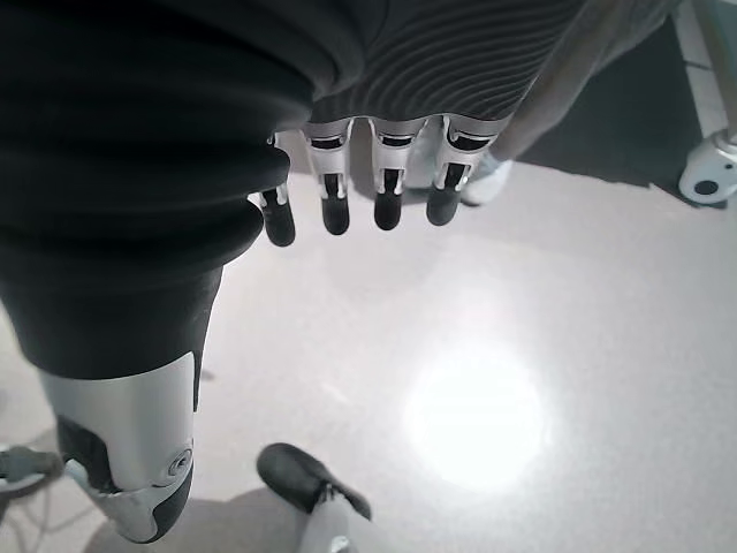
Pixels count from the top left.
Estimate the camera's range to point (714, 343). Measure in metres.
about 0.686 m
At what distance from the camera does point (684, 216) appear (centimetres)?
about 81.4 cm
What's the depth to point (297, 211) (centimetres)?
about 71.1 cm
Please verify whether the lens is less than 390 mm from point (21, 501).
no
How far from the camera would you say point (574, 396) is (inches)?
about 24.4 in
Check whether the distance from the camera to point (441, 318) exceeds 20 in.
yes
